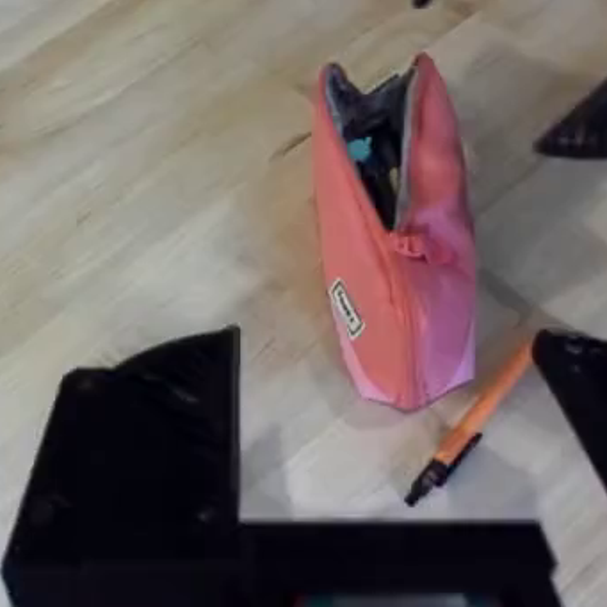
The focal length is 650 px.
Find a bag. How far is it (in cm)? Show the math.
Position in the image: (392, 200)
Edge pixels: (320, 242), (471, 225)
Size in pixels = √((471 − 320)² + (242 − 225)²) = 152 px
Actual size ≈ 9.8 cm
Distance from the camera = focal length × actual size / size in pixels = 650 × 9.8 / 152 = 41.9 cm
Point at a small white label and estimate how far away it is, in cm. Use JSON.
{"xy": [348, 314], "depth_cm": 40.6}
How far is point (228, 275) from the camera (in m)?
0.47
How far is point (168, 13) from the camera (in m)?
0.57
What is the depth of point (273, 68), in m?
0.54
